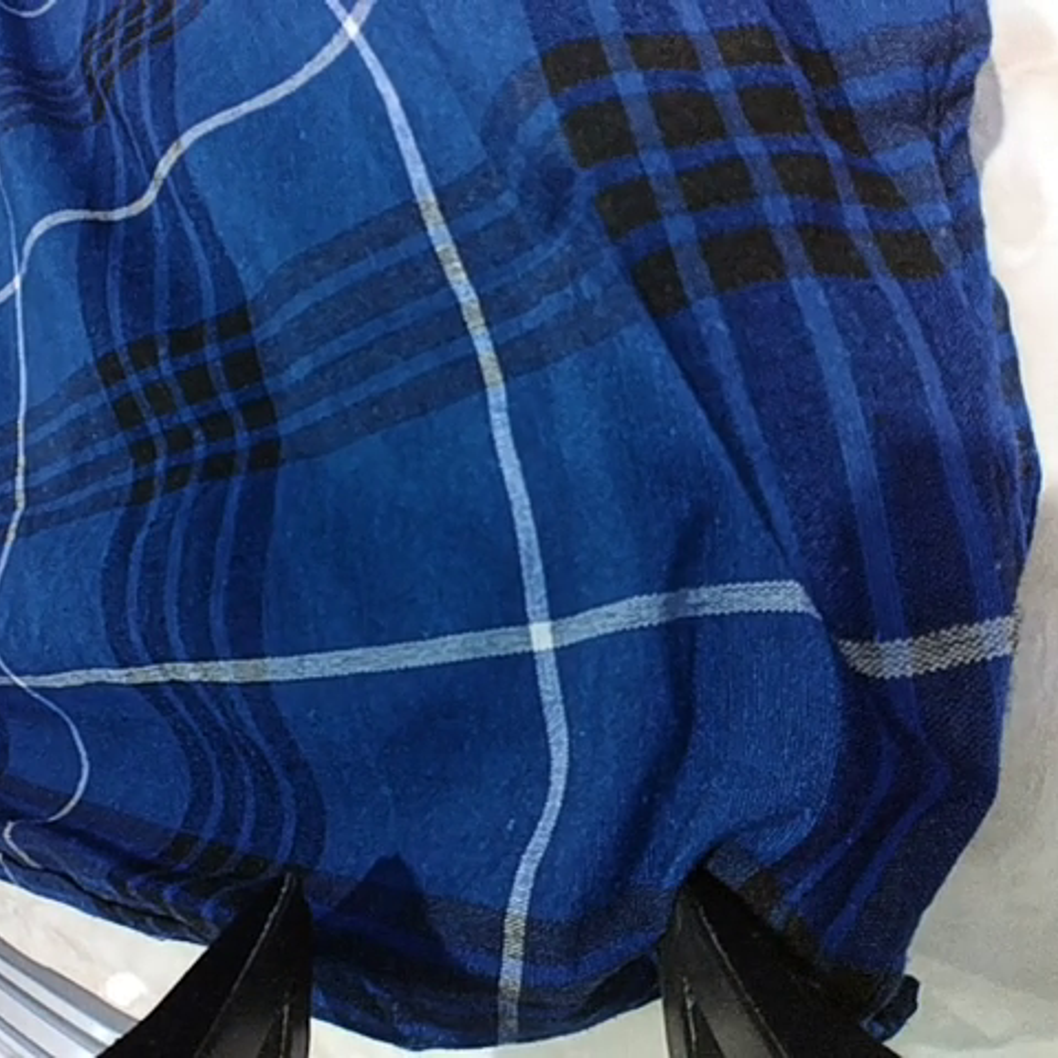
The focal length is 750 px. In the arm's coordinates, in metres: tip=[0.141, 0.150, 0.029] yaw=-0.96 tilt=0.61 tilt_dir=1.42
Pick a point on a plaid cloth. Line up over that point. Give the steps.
Plaid cloth: pixel (424, 457)
Going straight down, the gripper lands at: (523, 874)
Offset right in the image ≈ -0.020 m
Offset up in the image ≈ 0.064 m
Image right, in the arm's axes = (cos(yaw), sin(yaw)) = (cos(-0.96), sin(-0.96)) = (0.574, -0.819)
Image up, in the arm's axes = (-sin(yaw), cos(yaw)) = (0.819, 0.574)
Move = offset right × image right + offset up × image up = -0.020 × (0.574, -0.819) + 0.064 × (0.819, 0.574) = (0.041, 0.053) m
New position = tip + move = (0.141, 0.150) + (0.041, 0.053) = (0.182, 0.203) m
Length of the move = √(0.041² + 0.053²) = 0.067 m
Already lined up (within 0.02 m)? 0.067 ≥ 0.02, so no
